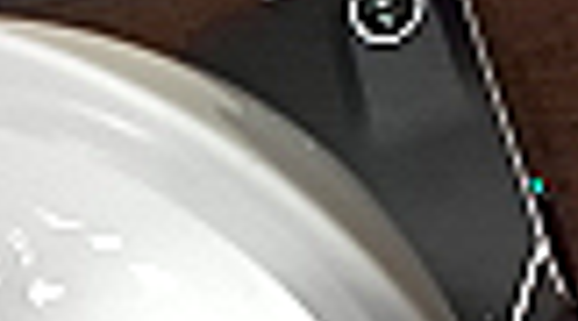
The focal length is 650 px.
**Question:** How far from the camera would you say the white bowl at (39, 303) is?
**Answer:** 16.8 centimeters

**Question:** How distant is point (281, 224) from point (89, 274)?
**Answer:** 7.6 centimeters

**Question:** Give me the depth of point (3, 174).
**Answer:** 15.6 centimeters

**Question:** How far away from the viewer does point (374, 189) sit?
**Answer:** 49.6 centimeters

